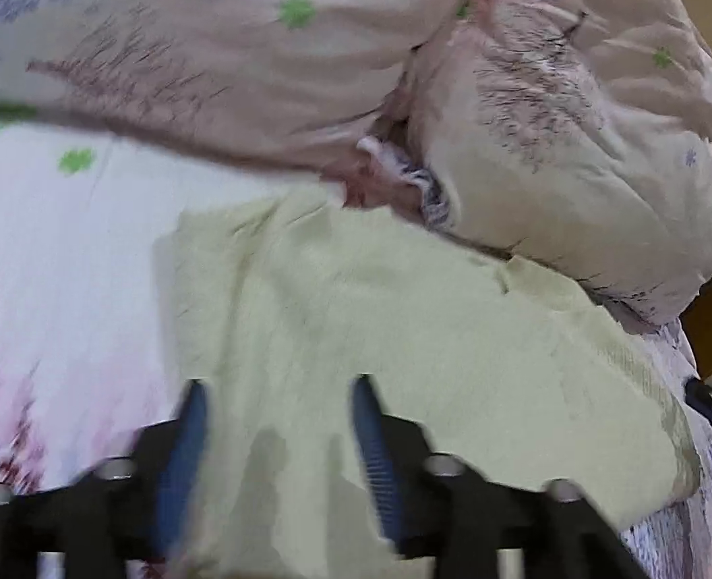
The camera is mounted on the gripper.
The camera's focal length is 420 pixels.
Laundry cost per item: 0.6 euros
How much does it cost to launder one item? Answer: 0.6 euros
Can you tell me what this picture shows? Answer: A cream-coloured piece of fabric, possibly a garment, is spread out on a patterned bed near some pillows, with dark gripper fingers reaching in from the bottom.
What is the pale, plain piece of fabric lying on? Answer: It is lying on a sheet with a floral pattern.
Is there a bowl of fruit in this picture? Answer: No, there isn't.
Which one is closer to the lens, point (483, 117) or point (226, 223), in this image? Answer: point (226, 223)
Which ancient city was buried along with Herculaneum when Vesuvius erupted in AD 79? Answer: Pompeii
